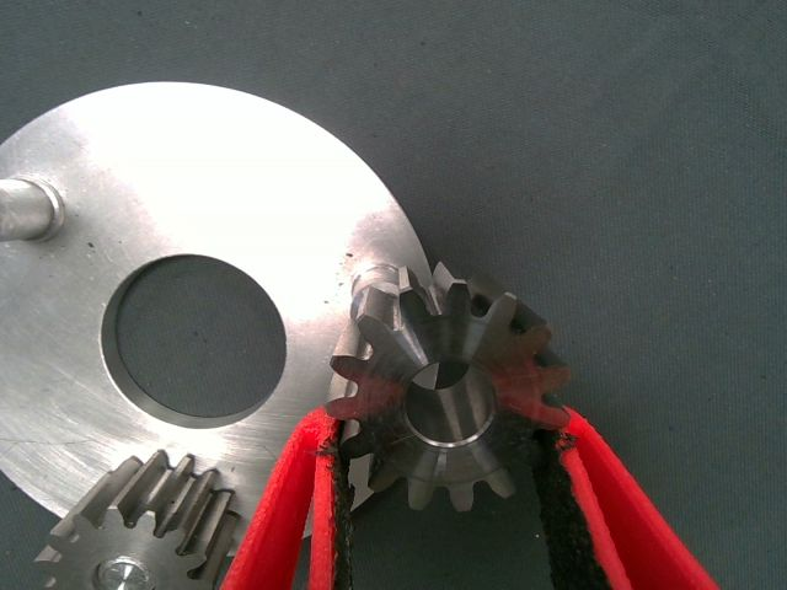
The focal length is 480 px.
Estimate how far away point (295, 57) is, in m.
0.123
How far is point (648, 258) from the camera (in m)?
0.141
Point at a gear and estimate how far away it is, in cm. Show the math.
Pixel: (154, 527)
Opposite edges: (62, 520), (236, 520)
Span in pixels = 236 - 62 = 174 px
Real span ≈ 4.4 cm
Depth = focal length · real span / span in pixels = 480 · 4.4 / 174 = 12.1 cm
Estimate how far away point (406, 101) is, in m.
0.127
